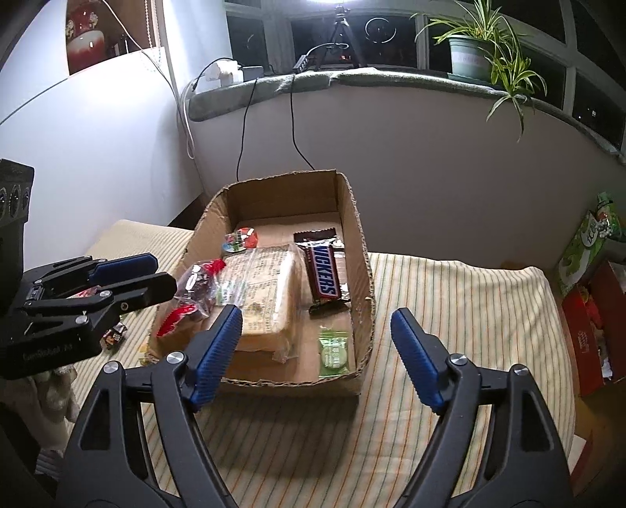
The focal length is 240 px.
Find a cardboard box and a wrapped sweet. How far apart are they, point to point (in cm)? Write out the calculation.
Cardboard box: at (361, 273), depth ≈ 19.3 cm
Wrapped sweet: at (333, 351), depth ≈ 18.0 cm
Gap in the image plane ≈ 6.7 cm
Depth gap = 19.3 - 18.0 = 1.3 cm
Total distance = sqrt(gap in the image plane^2 + depth gap^2) = sqrt(6.7^2 + 1.3^2) = 6.8 cm
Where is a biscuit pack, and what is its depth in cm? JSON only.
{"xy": [270, 289], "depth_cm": 19.5}
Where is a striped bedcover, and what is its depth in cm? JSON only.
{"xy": [449, 312], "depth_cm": 20.2}
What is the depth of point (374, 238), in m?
0.630
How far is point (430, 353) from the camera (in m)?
0.075
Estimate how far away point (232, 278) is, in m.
0.217
